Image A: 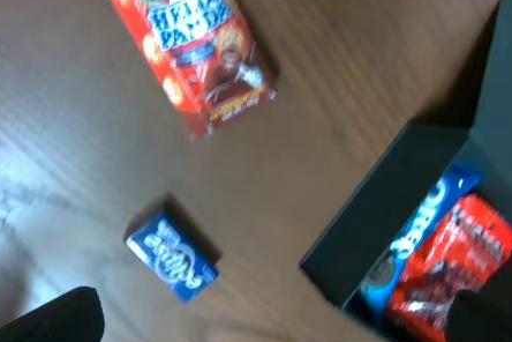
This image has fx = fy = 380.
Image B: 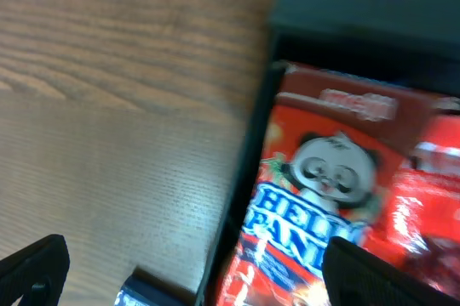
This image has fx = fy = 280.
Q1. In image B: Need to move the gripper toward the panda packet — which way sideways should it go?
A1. right

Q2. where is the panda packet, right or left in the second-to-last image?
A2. left

